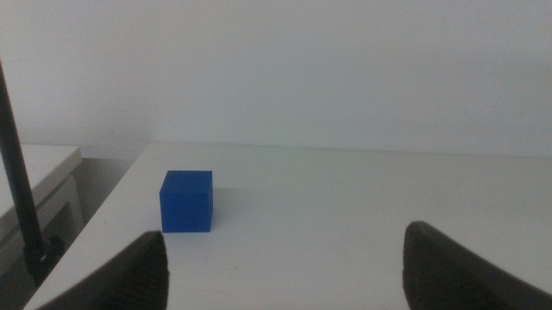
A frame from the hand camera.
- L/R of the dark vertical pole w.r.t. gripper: left
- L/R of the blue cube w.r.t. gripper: left
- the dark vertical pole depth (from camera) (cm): 42.5
